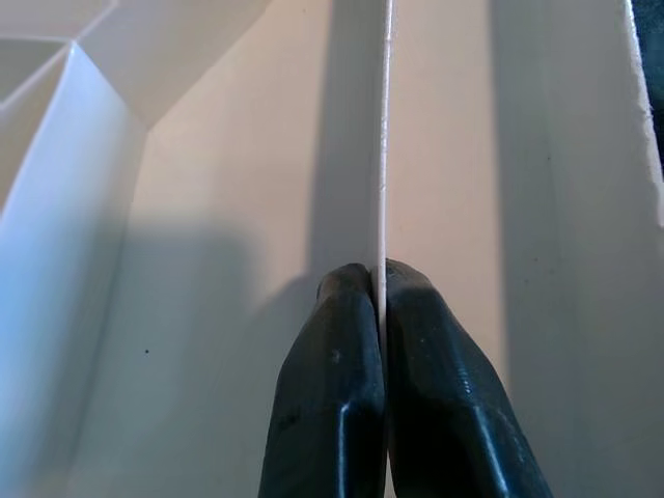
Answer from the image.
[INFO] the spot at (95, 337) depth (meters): 0.118
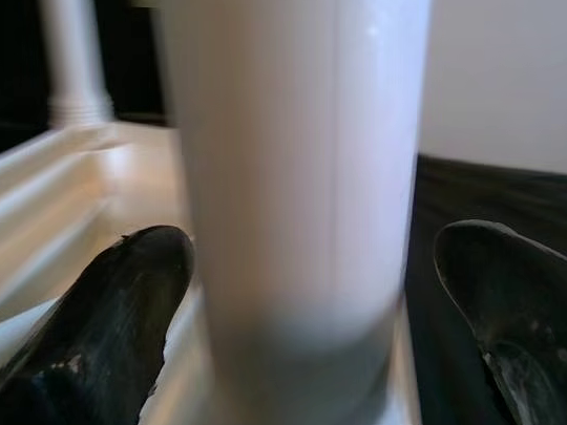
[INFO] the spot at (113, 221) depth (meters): 0.352
